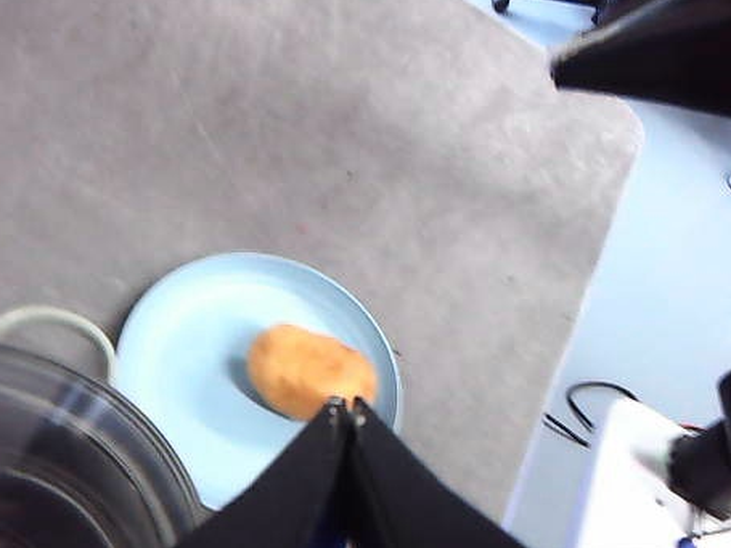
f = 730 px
> Who's farther from the camera here, the surface at (474, 339) or the surface at (273, 502)?
The surface at (474, 339).
> Who's farther from the camera here, the surface at (53, 442) or the surface at (354, 408)?
The surface at (53, 442).
> Who's farther from the camera here, the surface at (344, 407) or the surface at (302, 309)?
The surface at (302, 309).
> For this image, determine the depth of the surface at (579, 151).
Approx. 31.7 inches.
> Distance from the surface at (354, 408) to the surface at (302, 309)?
Approx. 16.8 inches.
> What's the distance between the surface at (344, 407) and the surface at (579, 151)?
Approx. 29.0 inches.
